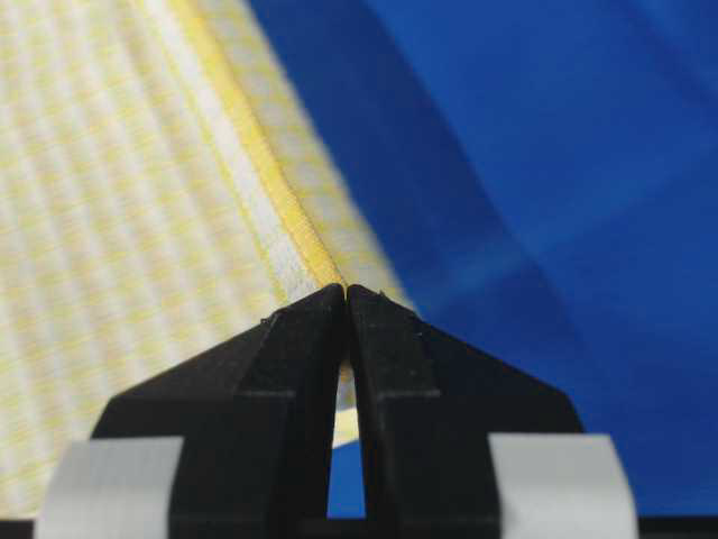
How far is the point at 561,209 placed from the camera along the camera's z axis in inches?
9.87

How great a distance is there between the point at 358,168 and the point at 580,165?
0.078 m

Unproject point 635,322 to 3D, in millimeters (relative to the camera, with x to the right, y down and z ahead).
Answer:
(91, 14, 235)

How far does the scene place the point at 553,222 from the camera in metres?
0.250

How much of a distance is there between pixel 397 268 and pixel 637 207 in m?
0.084

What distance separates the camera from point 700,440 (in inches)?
8.71

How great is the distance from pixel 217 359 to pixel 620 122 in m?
0.205

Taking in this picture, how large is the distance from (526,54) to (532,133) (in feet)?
0.107

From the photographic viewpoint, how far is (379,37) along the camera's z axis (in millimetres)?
282

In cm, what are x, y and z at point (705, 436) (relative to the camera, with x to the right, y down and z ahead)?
(10.7, 4.8, 22.2)

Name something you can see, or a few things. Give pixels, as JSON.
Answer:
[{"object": "hem", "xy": [270, 168]}]

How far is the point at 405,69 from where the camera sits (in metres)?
0.276

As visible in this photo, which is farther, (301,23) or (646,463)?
(301,23)

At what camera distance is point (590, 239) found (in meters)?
0.246

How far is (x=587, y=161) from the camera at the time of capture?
25.5 centimetres

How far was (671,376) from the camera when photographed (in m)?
0.228
